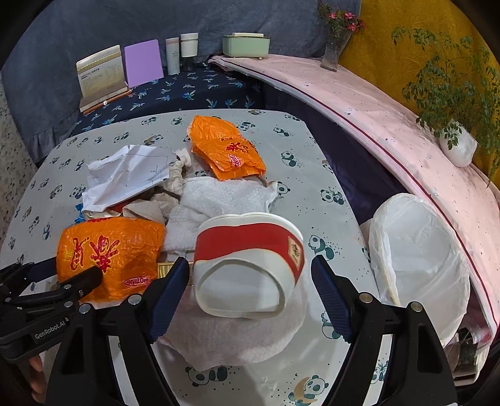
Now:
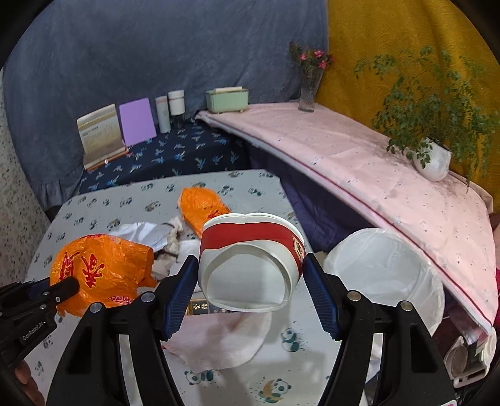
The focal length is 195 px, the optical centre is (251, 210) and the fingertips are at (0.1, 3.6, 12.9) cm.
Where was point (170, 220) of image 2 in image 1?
[175, 152]
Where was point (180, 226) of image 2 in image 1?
[188, 159]
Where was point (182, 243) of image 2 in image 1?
[188, 181]
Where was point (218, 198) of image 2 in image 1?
[237, 132]
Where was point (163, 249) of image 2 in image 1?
[162, 185]
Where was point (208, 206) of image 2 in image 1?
[226, 138]
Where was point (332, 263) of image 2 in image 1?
[380, 224]
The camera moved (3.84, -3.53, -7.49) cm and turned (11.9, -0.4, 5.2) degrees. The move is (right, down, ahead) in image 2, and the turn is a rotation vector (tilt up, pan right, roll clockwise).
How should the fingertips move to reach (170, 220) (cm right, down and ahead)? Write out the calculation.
Match in image 1: (175, 152)
Lens distortion: too large to triangulate
Estimated depth ≈ 31.9 cm
Right of the camera ≈ -14.1 cm
Down from the camera ≈ 1.9 cm
From the fingertips = (right, down, depth) − fingertips = (-14.1, 1.9, 31.9) − (0.1, 3.6, 12.9) = (-14.2, -1.7, 19.0) cm
Between the fingers? no
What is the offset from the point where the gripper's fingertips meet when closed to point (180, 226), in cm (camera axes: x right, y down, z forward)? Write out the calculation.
Match in image 1: (188, 159)
Lens distortion: too large to triangulate
Estimated depth ≈ 31.9 cm
Right of the camera ≈ -12.2 cm
Down from the camera ≈ 2.8 cm
From the fingertips = (right, down, depth) − fingertips = (-12.2, 2.8, 31.9) − (0.1, 3.6, 12.9) = (-12.3, -0.8, 19.0) cm
Between the fingers? no
